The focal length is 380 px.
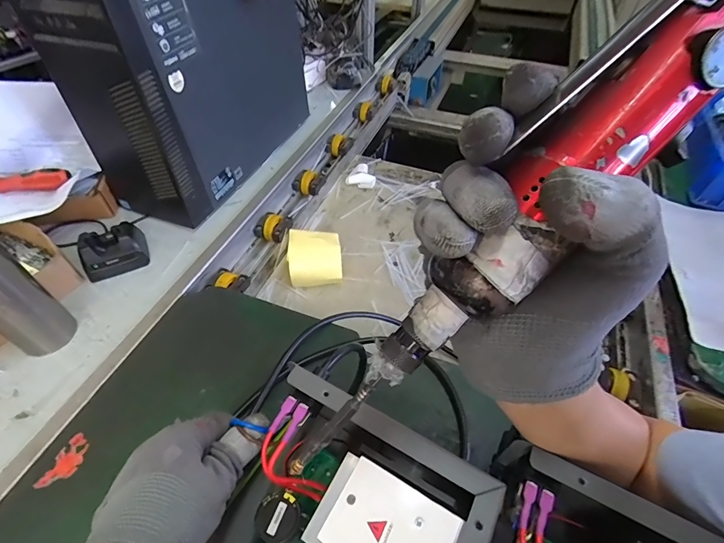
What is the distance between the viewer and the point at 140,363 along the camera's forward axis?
449 millimetres

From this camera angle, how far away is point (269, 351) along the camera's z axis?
47.2 cm

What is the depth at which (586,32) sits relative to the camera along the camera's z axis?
4.784 ft

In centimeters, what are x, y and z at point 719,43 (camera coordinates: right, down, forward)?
(11.2, -7.2, 12.2)

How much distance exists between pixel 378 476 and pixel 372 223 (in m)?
0.568

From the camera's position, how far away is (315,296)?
63.6cm

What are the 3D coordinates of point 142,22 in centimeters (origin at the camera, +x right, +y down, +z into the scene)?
(-26.0, -29.4, 44.5)

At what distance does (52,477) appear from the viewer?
0.366m

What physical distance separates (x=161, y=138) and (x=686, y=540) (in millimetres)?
635

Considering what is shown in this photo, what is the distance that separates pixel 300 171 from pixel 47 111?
0.428 meters

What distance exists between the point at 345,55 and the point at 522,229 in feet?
3.267

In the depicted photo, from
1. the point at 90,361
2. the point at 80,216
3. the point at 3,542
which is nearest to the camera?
the point at 3,542

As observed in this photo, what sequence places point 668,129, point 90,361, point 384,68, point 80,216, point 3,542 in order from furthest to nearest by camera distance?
1. point 384,68
2. point 80,216
3. point 90,361
4. point 3,542
5. point 668,129

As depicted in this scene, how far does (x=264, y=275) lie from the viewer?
2.096 feet

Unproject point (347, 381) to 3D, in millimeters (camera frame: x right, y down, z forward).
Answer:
(-17, 123, 421)

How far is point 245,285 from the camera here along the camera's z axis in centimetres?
58.9

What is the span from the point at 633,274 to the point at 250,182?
26.41 inches

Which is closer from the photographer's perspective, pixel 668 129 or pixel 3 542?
pixel 668 129

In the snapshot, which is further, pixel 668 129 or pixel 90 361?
pixel 90 361

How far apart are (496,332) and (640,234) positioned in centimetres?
6.4

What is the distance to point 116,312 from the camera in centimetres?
51.5

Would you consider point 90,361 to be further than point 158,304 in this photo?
No

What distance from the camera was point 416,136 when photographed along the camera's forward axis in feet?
3.773
